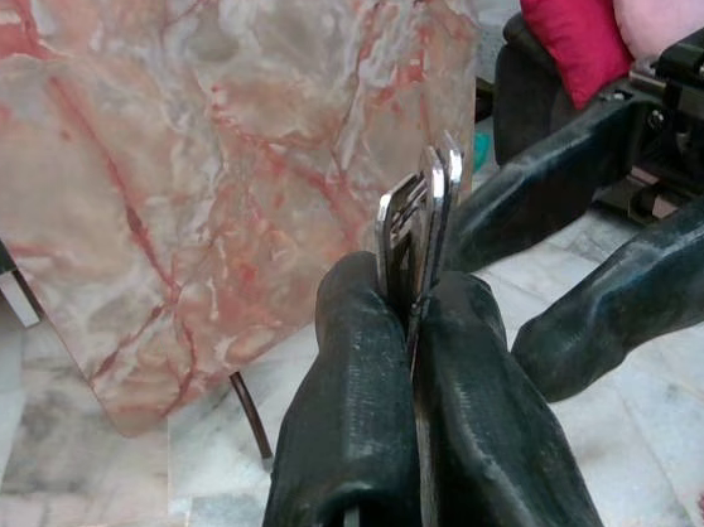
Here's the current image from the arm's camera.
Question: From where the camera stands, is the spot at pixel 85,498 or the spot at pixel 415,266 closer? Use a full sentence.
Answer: Of the spot at pixel 85,498 and the spot at pixel 415,266, the shallower in depth is the spot at pixel 415,266.

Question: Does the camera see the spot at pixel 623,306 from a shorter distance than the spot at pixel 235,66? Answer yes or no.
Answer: yes

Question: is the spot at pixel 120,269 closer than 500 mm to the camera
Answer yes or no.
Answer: no

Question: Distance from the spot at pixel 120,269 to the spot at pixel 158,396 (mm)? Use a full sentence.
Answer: A string stretched from the spot at pixel 158,396 to the spot at pixel 120,269 would measure 215 mm.

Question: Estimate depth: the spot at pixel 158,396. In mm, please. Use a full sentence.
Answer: The estimated depth of the spot at pixel 158,396 from the camera is 751 mm.

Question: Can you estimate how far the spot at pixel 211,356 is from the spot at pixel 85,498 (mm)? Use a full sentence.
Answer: The real-world distance between the spot at pixel 85,498 and the spot at pixel 211,356 is approximately 428 mm.

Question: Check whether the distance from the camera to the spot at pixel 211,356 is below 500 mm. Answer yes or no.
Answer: no

